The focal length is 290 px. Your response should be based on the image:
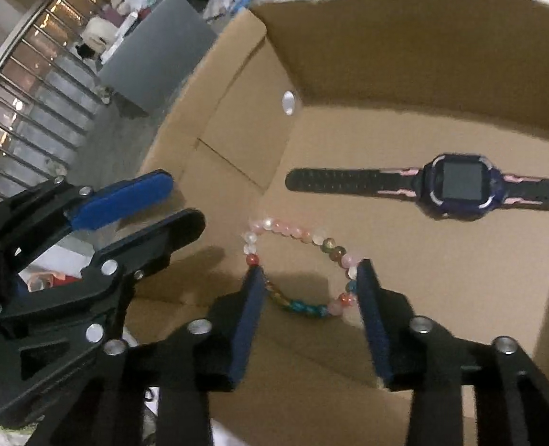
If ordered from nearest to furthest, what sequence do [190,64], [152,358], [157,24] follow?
[152,358]
[157,24]
[190,64]

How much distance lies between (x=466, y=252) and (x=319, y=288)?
0.098 m

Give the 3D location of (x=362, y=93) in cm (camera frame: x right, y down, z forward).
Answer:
(7.0, -10.4, 21.3)

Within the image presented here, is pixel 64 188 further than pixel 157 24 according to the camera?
No

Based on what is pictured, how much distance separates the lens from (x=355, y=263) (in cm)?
18.4

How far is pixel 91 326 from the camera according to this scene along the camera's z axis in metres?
0.079

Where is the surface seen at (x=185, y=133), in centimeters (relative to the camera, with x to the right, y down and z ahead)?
(-5.3, -5.0, 15.9)

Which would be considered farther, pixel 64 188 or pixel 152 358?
pixel 64 188

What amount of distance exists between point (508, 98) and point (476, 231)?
0.096 m

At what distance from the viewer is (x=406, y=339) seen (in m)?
0.074

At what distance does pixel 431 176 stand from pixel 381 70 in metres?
0.088

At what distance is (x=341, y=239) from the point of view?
0.195m

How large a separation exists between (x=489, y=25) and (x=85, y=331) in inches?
9.09

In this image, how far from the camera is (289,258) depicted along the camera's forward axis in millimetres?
210

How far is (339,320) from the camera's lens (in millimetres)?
176

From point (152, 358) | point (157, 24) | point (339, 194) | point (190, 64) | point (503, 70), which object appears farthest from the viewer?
point (190, 64)

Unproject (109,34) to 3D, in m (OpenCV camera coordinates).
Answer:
(-0.885, -0.922, 1.100)

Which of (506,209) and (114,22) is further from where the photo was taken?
(114,22)

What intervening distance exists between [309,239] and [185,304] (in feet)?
0.315

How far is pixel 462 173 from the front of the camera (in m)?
0.150

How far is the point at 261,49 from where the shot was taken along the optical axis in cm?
18.1

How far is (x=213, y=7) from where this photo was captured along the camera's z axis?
1.379m

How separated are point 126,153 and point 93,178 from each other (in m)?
0.376
